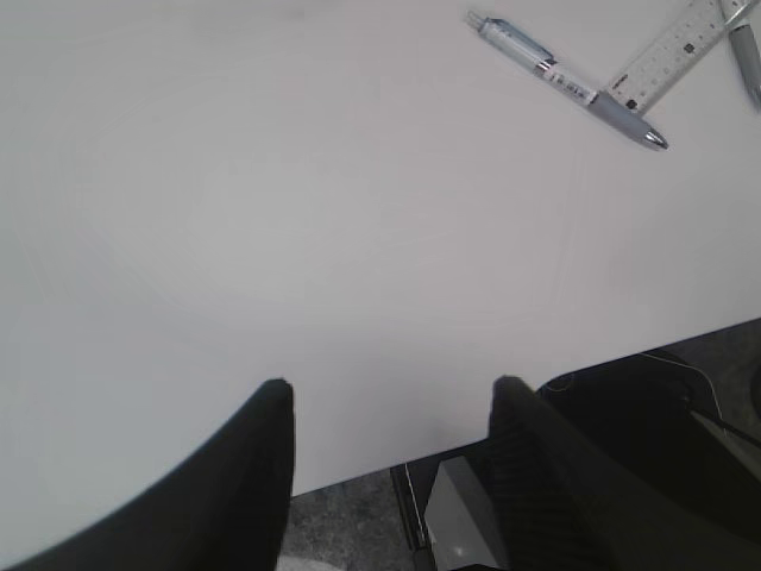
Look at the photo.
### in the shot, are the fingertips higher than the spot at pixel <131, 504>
yes

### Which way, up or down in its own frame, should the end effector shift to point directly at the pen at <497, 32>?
up

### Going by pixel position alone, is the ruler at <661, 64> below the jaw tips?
no

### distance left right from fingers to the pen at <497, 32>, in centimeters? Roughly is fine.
right: 7

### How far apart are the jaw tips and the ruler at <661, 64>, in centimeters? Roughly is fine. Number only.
35

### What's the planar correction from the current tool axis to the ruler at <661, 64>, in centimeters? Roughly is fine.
right: 17 and up: 6

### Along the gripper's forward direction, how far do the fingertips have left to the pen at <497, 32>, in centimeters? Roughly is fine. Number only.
29

